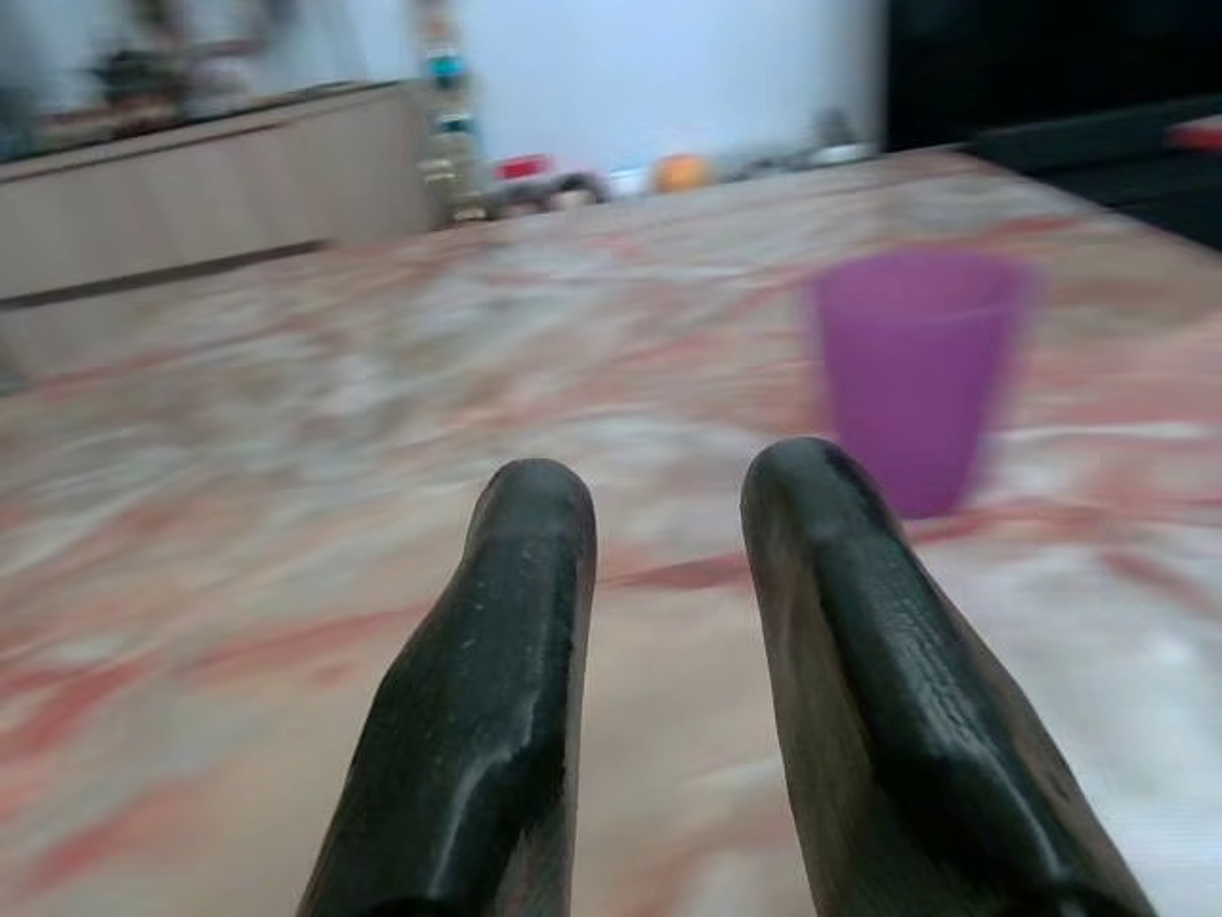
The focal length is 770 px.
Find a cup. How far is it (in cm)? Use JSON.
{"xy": [917, 383], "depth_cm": 23.1}
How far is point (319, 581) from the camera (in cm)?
29.8
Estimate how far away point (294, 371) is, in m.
0.538
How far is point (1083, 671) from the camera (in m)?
0.199
